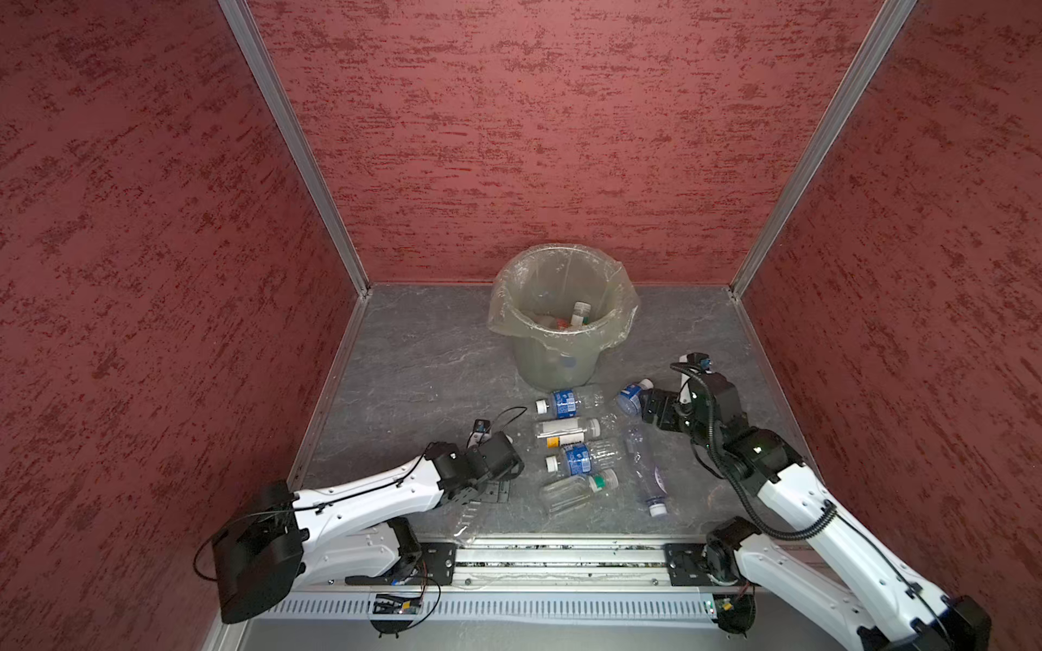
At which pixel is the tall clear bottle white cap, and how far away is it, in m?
(650, 466), 0.885 m
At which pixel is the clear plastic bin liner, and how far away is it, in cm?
(568, 300), 101.0 cm
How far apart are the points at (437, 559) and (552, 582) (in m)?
0.226
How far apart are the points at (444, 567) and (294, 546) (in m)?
0.420
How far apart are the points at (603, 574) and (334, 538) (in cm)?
51.7
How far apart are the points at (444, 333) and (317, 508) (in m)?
0.698
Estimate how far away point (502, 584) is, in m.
0.744
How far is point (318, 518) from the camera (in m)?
0.448
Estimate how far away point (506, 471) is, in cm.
66.9
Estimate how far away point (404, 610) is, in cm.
73.3
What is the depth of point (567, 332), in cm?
76.6
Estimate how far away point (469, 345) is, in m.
1.101
